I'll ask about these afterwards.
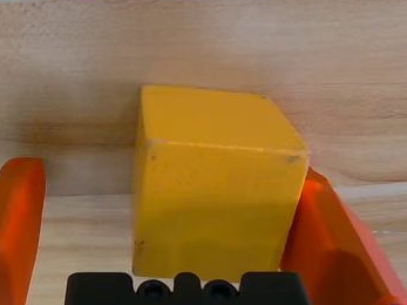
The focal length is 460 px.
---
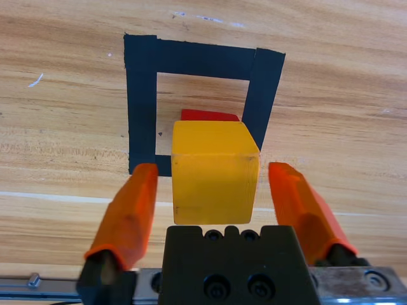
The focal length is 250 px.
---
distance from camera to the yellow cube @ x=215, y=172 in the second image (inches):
4.4
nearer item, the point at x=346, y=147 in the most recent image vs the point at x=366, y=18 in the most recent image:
point at x=366, y=18 in the most recent image
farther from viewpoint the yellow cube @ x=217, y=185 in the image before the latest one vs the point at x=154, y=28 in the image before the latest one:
point at x=154, y=28 in the image before the latest one
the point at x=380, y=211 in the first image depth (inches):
6.6
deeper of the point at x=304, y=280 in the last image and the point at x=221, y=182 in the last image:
point at x=221, y=182 in the last image
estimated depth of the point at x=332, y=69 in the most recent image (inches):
6.6
